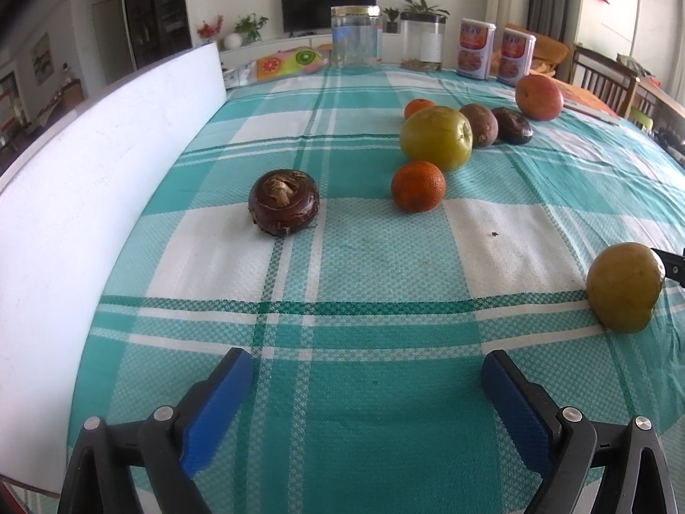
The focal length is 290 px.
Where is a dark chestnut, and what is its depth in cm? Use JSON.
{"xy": [284, 200], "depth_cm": 14.8}
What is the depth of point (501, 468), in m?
0.083
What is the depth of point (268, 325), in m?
0.124
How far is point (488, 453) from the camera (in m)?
0.087
